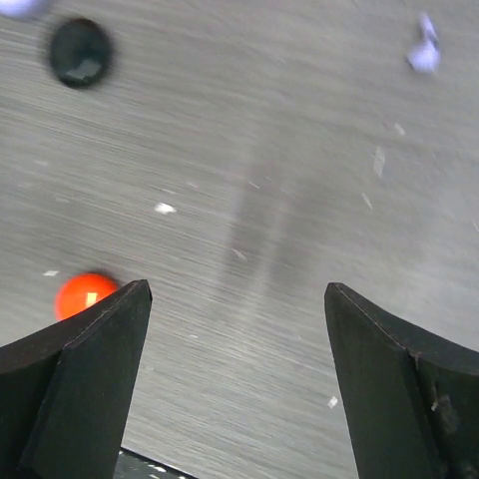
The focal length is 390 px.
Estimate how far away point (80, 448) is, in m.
0.09
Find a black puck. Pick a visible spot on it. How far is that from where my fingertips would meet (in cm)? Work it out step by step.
Where the fingertips would meet: at (236, 291), depth ≈ 14.9 cm
Black puck: at (80, 54), depth ≈ 26.9 cm
Ahead = object depth − fingertip depth = 26.9 − 14.9 = 12.0 cm
Right of the fingertips ≈ -11.0 cm
Down from the fingertips ≈ -14.9 cm
Distance = √(ahead² + right² + down²) = √(12.0² + (-11.0)² + (-14.9)²) = 22.1 cm
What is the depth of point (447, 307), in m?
0.26
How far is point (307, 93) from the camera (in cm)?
26.5
